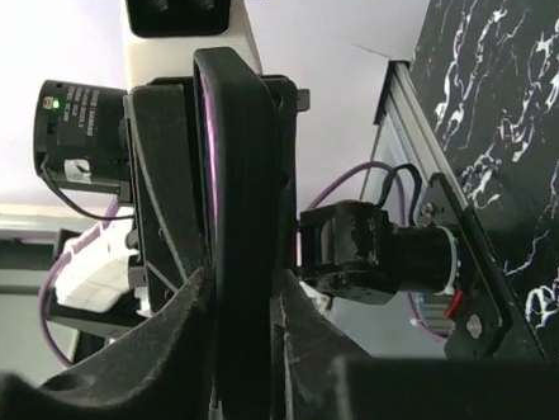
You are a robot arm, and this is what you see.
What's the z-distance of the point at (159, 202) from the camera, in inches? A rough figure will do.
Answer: 8 inches or so.
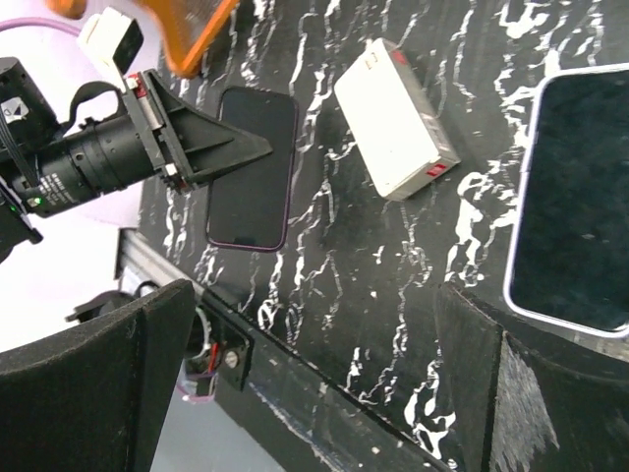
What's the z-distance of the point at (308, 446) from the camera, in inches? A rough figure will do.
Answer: 17 inches or so.
